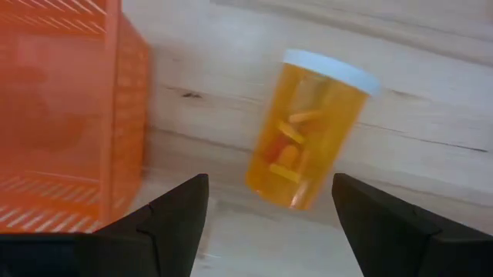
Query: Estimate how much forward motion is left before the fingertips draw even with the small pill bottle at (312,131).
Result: 32 millimeters
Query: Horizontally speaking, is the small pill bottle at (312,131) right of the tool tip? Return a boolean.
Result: True
